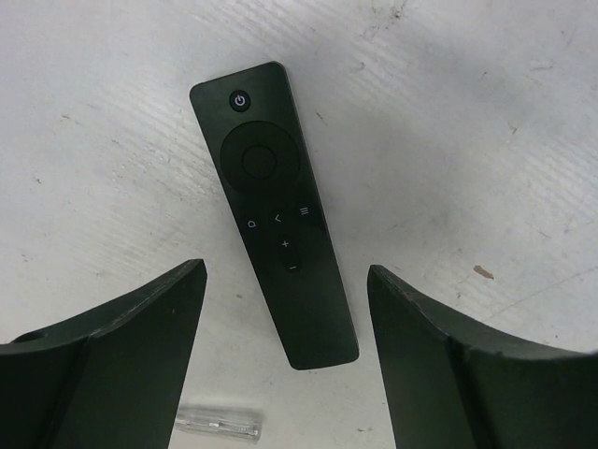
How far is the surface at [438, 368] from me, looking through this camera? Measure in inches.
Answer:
Close to 2.9 in.
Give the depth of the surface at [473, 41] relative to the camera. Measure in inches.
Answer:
Maybe 5.4 in.
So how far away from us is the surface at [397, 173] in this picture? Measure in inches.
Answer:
The surface at [397, 173] sits about 6.3 in away.
